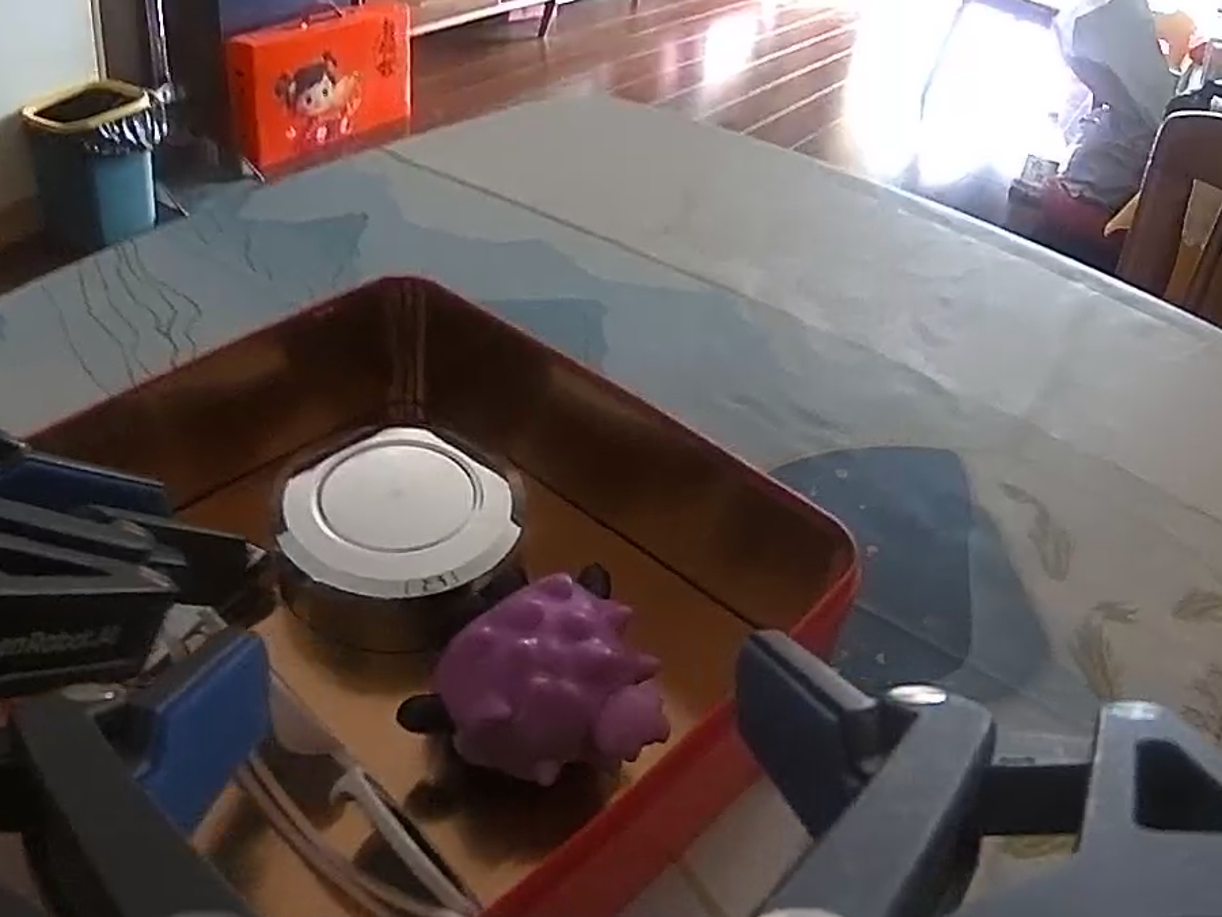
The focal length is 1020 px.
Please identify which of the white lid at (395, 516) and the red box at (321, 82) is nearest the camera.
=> The nearer one is the white lid.
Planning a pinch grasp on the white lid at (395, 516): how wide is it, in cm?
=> Around 6.9 centimetres across.
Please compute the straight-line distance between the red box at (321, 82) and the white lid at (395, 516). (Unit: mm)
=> It's about 2196 millimetres.
